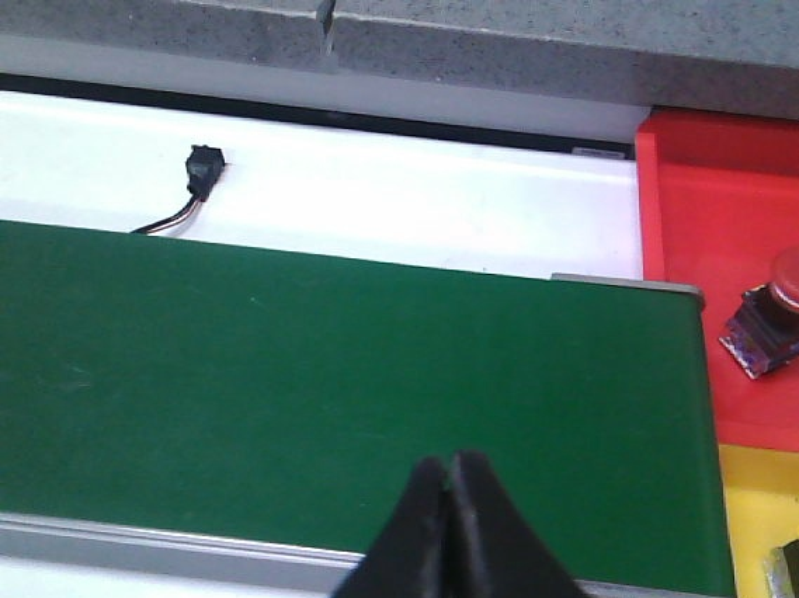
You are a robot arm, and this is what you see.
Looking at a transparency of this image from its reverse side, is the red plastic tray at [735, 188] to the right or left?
Left.
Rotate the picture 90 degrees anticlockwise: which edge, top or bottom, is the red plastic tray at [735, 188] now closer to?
Top.
